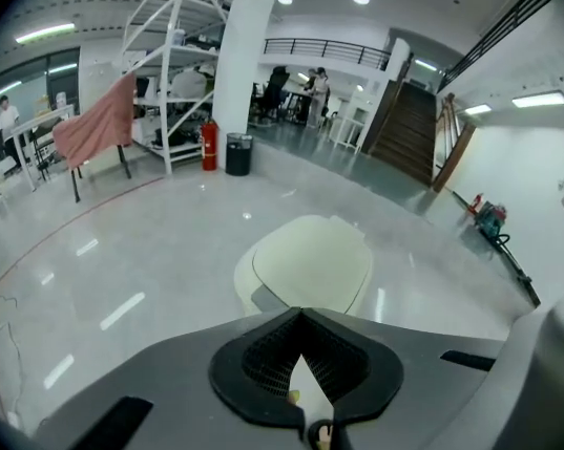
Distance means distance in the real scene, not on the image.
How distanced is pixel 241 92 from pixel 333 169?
99.6cm

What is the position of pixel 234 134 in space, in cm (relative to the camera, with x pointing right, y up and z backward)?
(-41.3, 77.4, -125.3)

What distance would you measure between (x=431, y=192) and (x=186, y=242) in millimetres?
2755

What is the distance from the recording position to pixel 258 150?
1.316m

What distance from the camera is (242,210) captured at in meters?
0.997

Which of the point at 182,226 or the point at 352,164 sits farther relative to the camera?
the point at 352,164

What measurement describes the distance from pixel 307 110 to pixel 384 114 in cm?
235.9

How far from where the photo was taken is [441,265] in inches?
33.62

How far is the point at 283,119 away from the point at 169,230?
392.2 centimetres

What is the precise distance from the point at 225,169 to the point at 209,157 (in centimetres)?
17.8

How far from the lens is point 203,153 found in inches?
48.90

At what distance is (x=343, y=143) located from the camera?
2177 mm

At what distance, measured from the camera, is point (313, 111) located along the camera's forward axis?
3497mm

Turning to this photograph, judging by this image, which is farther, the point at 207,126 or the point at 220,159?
the point at 220,159

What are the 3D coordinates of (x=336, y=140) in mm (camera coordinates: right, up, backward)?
(740, 1197, -1994)

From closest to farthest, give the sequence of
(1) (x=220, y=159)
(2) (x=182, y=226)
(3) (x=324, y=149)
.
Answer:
(2) (x=182, y=226) < (1) (x=220, y=159) < (3) (x=324, y=149)

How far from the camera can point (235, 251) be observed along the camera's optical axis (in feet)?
2.439

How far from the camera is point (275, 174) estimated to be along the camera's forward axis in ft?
4.402

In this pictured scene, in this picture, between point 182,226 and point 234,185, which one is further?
point 234,185

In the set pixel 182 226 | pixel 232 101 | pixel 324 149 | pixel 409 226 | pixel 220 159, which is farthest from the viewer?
pixel 324 149

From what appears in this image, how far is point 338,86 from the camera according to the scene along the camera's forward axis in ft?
15.351

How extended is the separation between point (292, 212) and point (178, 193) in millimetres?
810

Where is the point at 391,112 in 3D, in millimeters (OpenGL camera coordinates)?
(2395, 2592, -2690)
